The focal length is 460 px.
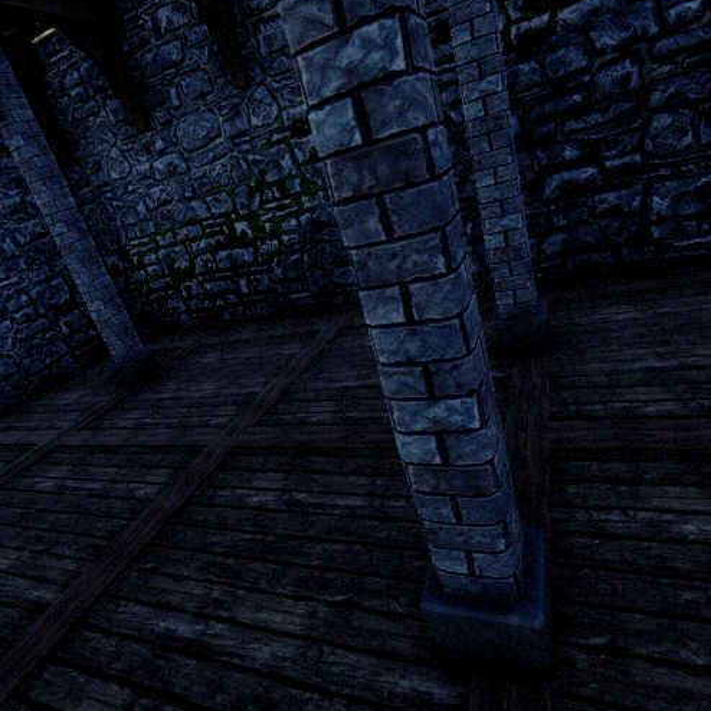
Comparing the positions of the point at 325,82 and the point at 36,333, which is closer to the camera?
the point at 325,82

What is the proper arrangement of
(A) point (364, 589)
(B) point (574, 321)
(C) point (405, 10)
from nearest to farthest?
(C) point (405, 10) → (A) point (364, 589) → (B) point (574, 321)

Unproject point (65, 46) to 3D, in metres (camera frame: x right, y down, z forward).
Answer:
(-5.28, -5.63, 8.03)

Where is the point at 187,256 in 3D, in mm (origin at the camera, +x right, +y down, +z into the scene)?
(-3432, -2024, 9266)

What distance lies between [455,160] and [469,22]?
2.63 m

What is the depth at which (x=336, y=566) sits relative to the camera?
10.0 feet

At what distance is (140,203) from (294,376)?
577cm

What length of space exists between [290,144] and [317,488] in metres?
5.90

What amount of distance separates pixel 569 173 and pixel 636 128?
842mm

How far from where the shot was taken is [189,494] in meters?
4.19

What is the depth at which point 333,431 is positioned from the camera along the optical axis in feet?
14.8

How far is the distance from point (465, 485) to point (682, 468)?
6.63 feet

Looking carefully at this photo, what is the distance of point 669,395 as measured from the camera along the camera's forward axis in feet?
12.1

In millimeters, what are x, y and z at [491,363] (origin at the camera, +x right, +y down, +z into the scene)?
(1442, 78, 4932)

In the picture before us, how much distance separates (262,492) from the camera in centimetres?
397

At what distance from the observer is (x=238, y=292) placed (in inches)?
364

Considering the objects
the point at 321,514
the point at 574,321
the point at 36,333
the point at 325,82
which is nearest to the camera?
the point at 325,82

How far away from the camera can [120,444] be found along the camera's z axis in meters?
5.54

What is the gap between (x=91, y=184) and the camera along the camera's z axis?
9278 millimetres

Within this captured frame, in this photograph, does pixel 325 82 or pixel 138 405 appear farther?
pixel 138 405

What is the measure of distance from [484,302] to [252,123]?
15.9ft

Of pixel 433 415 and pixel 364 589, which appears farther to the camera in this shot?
pixel 364 589

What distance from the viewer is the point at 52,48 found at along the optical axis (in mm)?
8131
